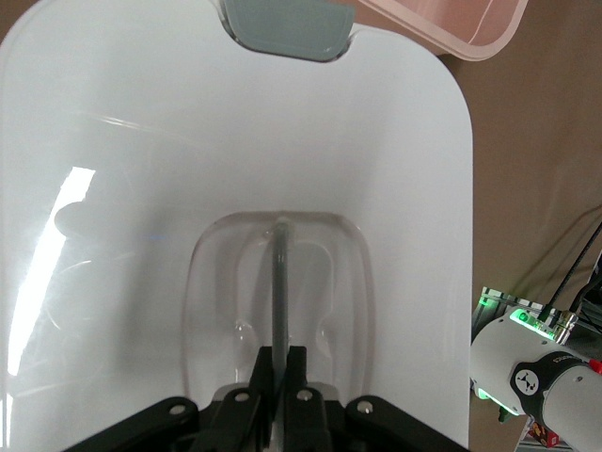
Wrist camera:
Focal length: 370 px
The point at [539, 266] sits 68.5 centimeters from the camera.
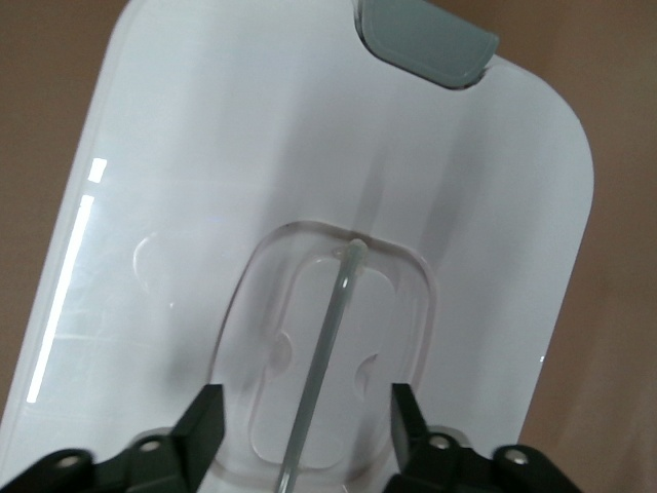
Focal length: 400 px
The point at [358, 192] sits 19.7 centimeters from the camera.
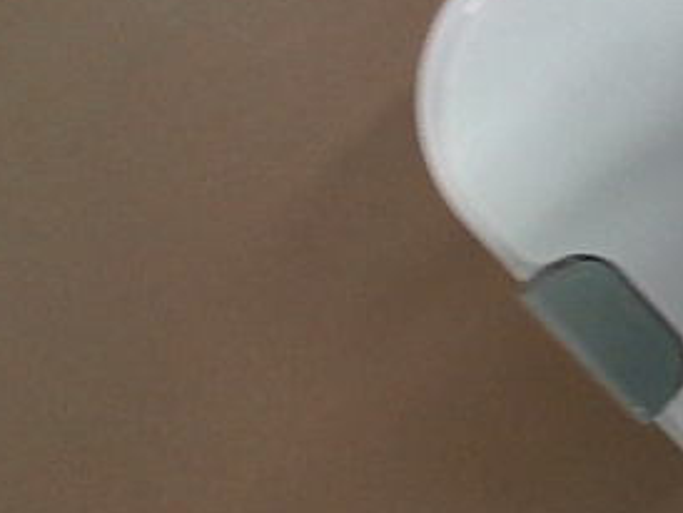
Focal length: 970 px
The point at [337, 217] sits 47.0 centimeters from the camera.
